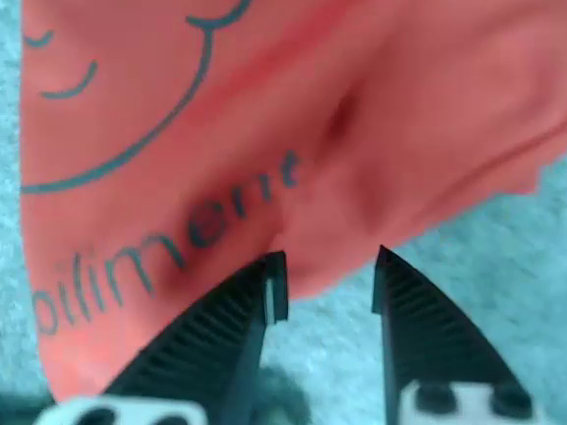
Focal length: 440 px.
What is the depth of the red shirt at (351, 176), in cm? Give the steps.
Actual size ≈ 16.8 cm
Opposite edges: (21, 176), (537, 176)
Apparent size = 537 - 21 = 516 px
Distance from the camera = focal length · actual size / apparent size = 440 · 16.8 / 516 = 14.3 cm
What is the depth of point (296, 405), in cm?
19.2
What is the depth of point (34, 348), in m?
0.17
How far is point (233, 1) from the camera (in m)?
0.12
